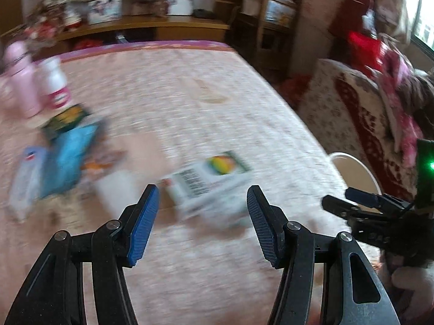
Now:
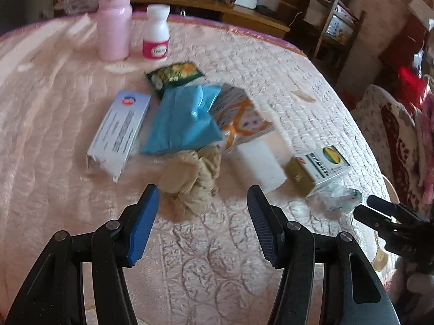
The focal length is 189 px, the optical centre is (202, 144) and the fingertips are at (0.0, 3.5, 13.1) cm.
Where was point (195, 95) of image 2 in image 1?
[66, 140]
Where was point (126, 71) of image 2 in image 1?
[38, 125]
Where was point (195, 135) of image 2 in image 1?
[62, 179]
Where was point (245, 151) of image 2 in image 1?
[102, 184]
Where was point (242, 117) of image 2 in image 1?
[99, 153]
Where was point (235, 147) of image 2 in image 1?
[96, 182]
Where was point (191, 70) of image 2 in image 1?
[76, 113]
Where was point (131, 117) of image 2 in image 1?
[32, 169]
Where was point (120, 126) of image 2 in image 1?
[24, 179]
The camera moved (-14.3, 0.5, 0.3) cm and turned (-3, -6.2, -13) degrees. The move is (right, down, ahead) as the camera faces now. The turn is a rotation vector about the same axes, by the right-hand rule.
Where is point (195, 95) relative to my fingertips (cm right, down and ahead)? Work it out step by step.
Same point in image 1: (66, 140)
Lens distortion: too large to triangulate
Depth ≈ 21.9 cm
Right of the camera ≈ -0.9 cm
Down from the camera ≈ -5.8 cm
Offset = (right, down, depth) − fingertips = (-0.9, -5.8, 21.9) − (0.0, 3.5, 13.1) = (-0.9, -9.3, 8.8) cm
Is that point where the fingertips would close? no
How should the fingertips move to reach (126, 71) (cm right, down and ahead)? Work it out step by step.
Same point in image 1: (38, 125)
Lens distortion: too large to triangulate
Depth ≈ 29.0 cm
Right of the camera ≈ -13.2 cm
Down from the camera ≈ -12.5 cm
Offset = (right, down, depth) − fingertips = (-13.2, -12.5, 29.0) − (0.0, 3.5, 13.1) = (-13.2, -16.0, 15.9) cm
Is that point where the fingertips would close? no
